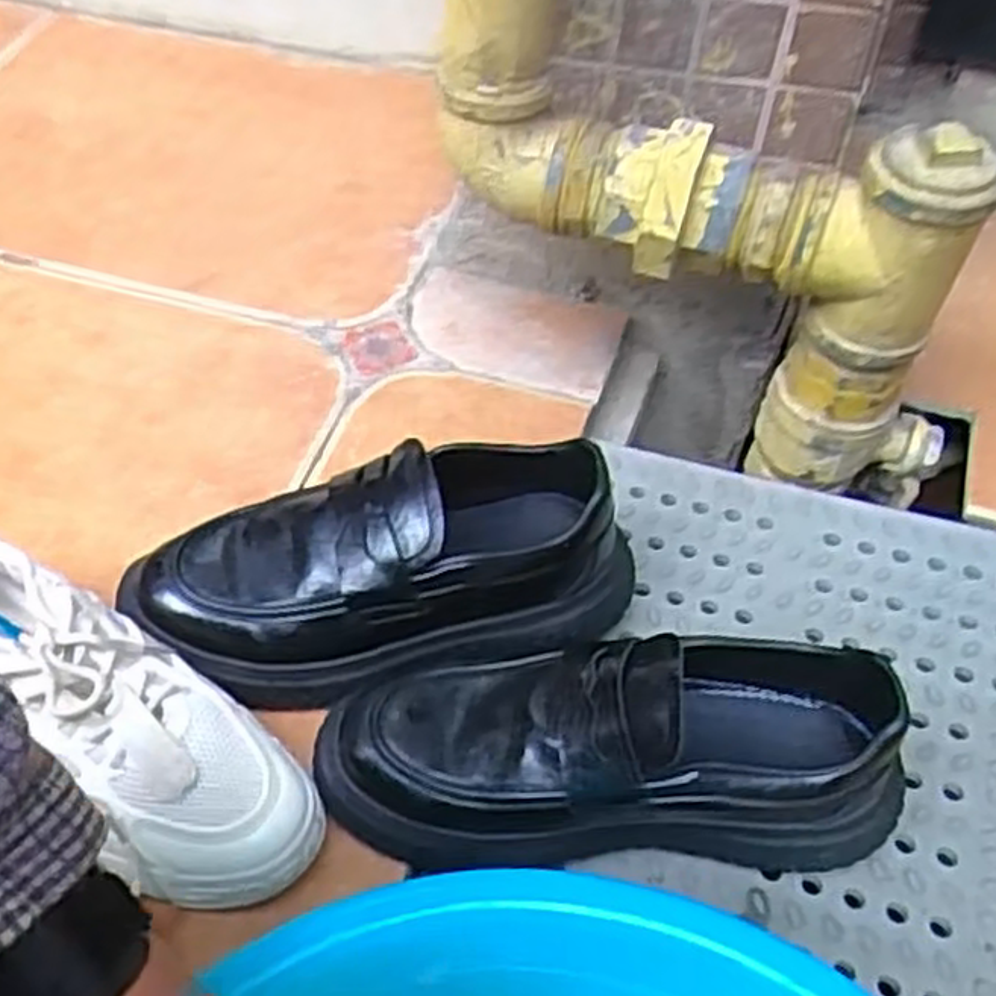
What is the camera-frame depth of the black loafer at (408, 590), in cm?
58.3
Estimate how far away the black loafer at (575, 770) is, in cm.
52.0
